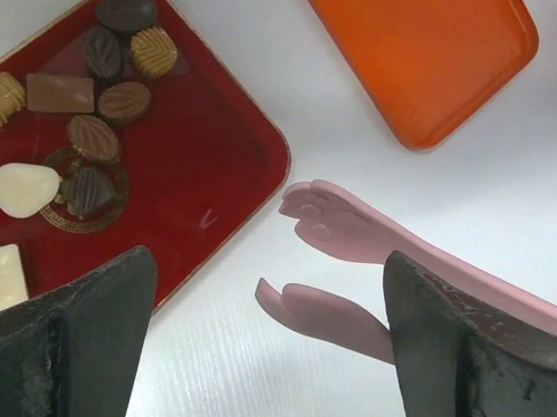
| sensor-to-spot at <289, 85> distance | 355 millimetres. |
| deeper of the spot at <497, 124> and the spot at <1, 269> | The spot at <497, 124>. |
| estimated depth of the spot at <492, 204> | 421 millimetres. |
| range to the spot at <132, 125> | 314 millimetres. |
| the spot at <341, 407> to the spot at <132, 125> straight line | 255 millimetres. |
